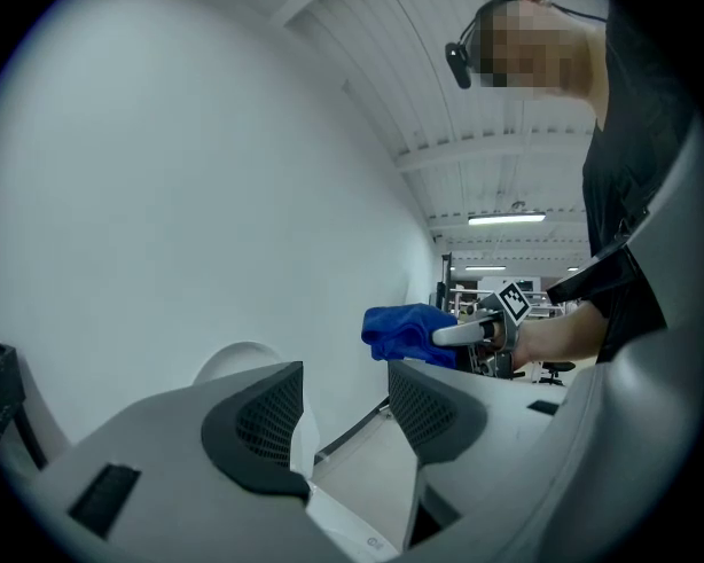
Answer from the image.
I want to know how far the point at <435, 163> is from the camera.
about 1481 millimeters
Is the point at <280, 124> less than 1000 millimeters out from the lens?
yes
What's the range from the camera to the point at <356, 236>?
about 1032 millimeters
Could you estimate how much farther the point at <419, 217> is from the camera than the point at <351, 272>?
about 1441 millimeters
